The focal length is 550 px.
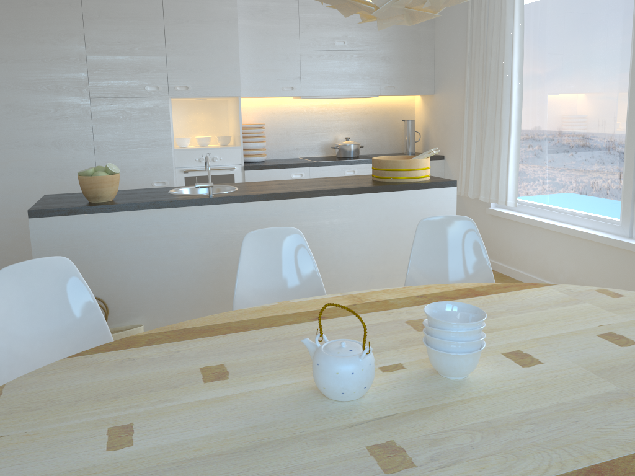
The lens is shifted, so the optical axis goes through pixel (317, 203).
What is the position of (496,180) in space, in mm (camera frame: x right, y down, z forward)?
(1468, -192, 4505)

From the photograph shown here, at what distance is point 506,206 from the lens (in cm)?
467

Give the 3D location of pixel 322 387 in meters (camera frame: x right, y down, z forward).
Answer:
(0.01, 0.41, 1.24)

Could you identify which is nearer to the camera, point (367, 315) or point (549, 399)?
point (549, 399)

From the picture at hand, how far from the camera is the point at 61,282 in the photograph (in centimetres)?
196

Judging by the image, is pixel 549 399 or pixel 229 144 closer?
pixel 549 399

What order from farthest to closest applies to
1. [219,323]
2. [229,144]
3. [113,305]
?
[229,144] → [113,305] → [219,323]

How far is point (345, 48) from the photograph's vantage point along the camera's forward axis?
5.15m

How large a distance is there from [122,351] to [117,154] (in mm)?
3190

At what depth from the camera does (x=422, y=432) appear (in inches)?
44.0

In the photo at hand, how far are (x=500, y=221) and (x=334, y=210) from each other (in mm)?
2092

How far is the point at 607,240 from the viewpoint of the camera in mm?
3561

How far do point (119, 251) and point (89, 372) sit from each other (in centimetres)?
147

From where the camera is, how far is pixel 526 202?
175 inches

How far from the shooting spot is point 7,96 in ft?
13.5

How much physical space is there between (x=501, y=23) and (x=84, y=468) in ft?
14.0

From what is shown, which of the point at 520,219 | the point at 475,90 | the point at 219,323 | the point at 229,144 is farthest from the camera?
the point at 229,144

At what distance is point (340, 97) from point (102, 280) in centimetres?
309

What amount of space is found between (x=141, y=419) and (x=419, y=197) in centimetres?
243

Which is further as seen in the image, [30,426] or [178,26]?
[178,26]

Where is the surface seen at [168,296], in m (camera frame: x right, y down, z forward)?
(-0.80, 0.50, 2.93)

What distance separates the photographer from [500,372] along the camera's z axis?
4.48 feet

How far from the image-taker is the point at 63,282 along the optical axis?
196 cm
